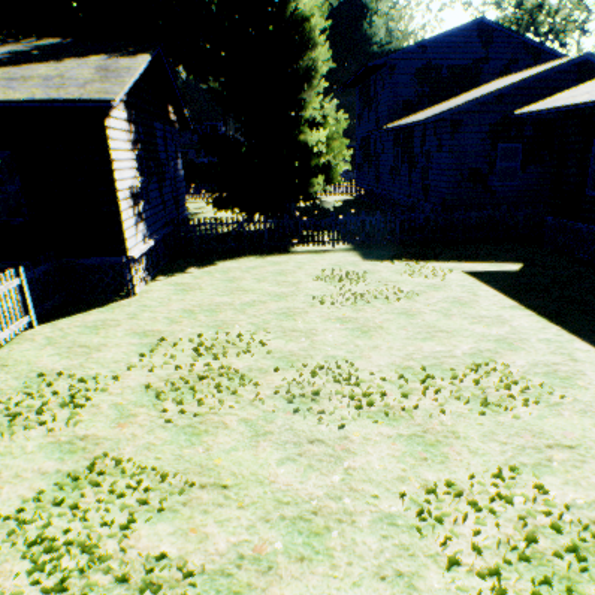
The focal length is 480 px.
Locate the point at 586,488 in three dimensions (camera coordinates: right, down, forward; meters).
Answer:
(3.01, 1.99, 4.60)

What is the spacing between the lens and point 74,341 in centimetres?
975

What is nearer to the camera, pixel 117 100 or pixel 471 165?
pixel 117 100

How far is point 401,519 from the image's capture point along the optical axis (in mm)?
4413

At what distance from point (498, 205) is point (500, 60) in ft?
42.6

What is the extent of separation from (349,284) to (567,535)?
30.4ft

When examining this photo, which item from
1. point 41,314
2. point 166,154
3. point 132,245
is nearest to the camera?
point 41,314

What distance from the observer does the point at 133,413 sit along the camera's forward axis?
680 centimetres

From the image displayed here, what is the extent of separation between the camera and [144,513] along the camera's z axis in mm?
4739

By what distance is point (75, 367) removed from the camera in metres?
8.52

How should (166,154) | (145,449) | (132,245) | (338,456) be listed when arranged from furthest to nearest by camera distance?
(166,154) → (132,245) → (145,449) → (338,456)

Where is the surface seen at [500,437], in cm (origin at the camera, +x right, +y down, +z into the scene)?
(250, 173, 559)

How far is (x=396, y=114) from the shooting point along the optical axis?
91.9 ft

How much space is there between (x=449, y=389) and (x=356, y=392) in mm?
1380

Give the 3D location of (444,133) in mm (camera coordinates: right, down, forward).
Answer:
(5995, -6538, 19250)

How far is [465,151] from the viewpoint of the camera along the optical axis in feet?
62.3

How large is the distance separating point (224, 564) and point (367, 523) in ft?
4.38

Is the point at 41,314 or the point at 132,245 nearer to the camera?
the point at 41,314

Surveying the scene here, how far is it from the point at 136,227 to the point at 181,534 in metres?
10.2

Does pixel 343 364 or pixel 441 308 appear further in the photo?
pixel 441 308

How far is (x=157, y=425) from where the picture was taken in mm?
6445

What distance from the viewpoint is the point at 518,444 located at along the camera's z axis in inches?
213

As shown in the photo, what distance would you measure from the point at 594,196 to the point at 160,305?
12834 millimetres
